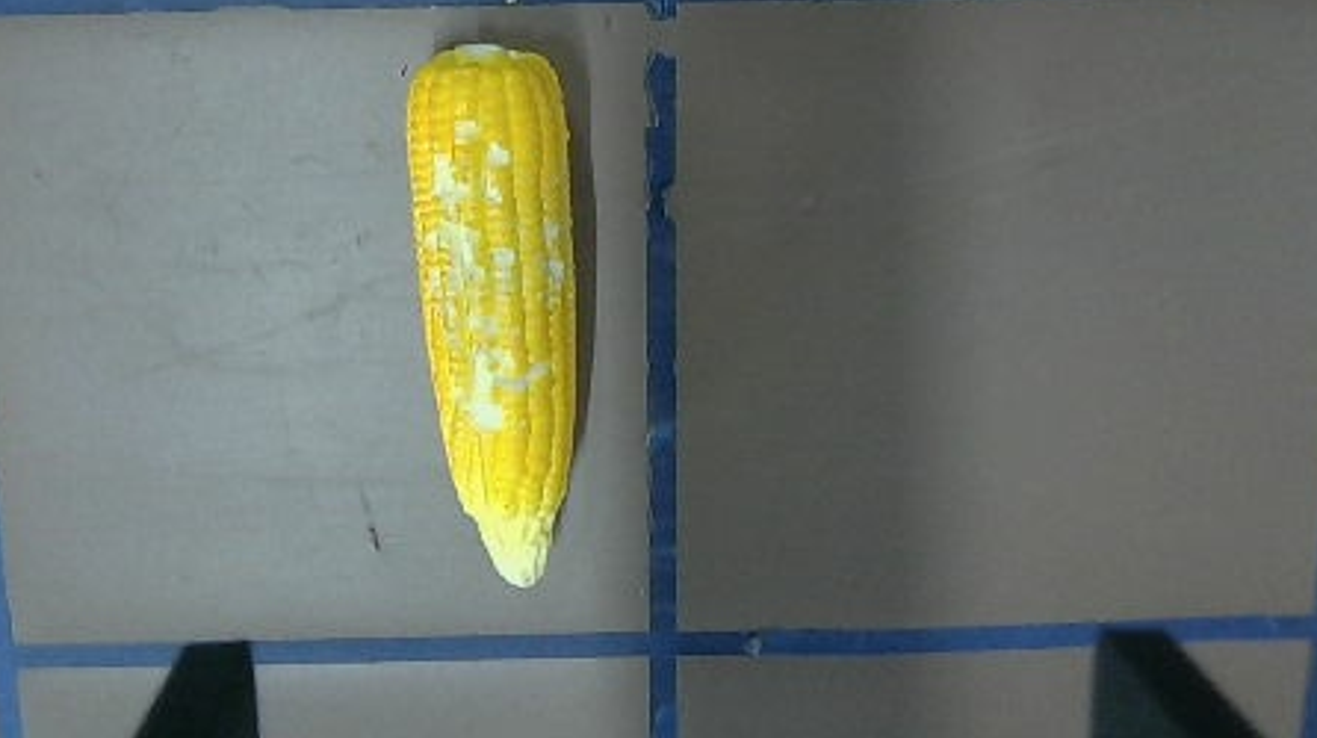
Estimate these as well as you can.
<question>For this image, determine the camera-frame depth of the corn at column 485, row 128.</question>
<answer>41 cm</answer>
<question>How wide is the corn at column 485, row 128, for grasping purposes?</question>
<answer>5 cm</answer>
